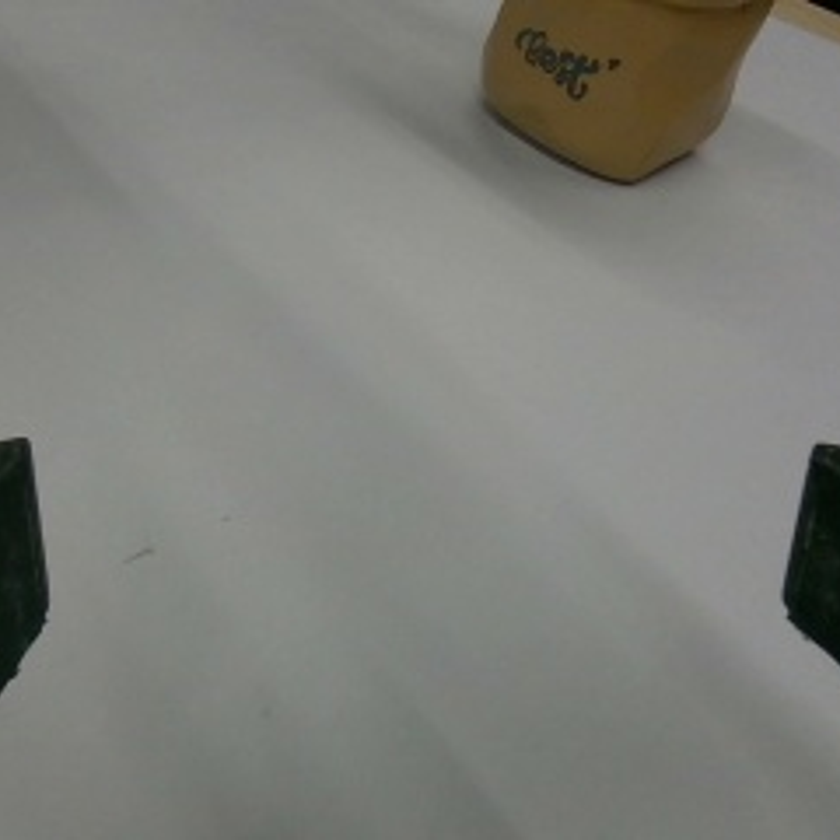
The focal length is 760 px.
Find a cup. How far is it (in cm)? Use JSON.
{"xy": [617, 82], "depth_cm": 23.2}
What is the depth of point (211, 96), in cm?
27.5
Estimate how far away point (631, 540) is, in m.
0.17
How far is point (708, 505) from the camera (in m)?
0.17
